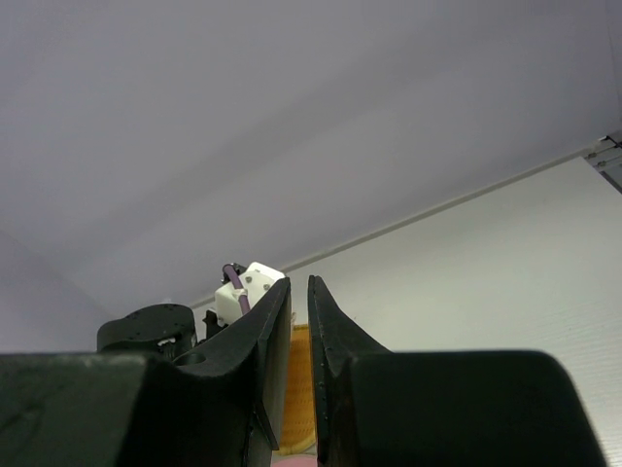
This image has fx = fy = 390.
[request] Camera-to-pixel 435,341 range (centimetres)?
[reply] 48.9
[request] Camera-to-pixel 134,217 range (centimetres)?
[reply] 80.7
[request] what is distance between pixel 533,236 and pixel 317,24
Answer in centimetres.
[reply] 42.7
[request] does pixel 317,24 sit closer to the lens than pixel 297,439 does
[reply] no
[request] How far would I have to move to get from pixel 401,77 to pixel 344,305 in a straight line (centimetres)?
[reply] 36.8
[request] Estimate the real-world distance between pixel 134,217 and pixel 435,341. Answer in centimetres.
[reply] 64.4
